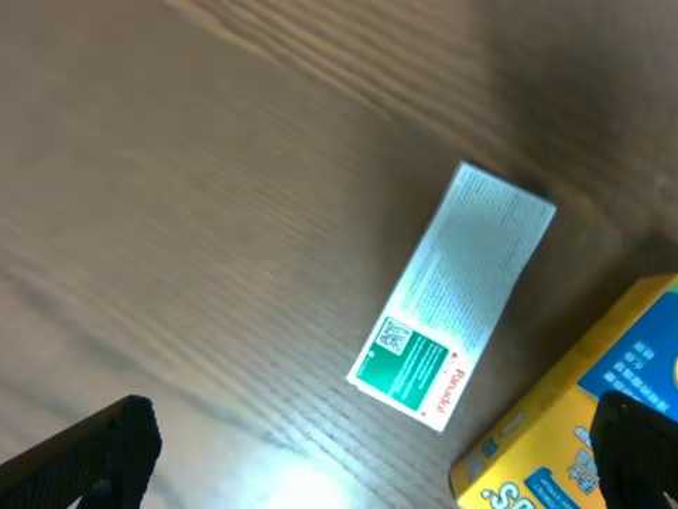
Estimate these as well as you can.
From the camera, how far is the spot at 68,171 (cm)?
About 28.3 cm
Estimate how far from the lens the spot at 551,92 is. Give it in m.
About 0.245 m
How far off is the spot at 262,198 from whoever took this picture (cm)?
About 26.3 cm
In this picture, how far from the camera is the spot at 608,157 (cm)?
About 23.7 cm
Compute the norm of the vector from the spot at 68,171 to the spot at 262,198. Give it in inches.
About 4.8 in
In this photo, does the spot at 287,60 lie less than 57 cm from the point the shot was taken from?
Yes
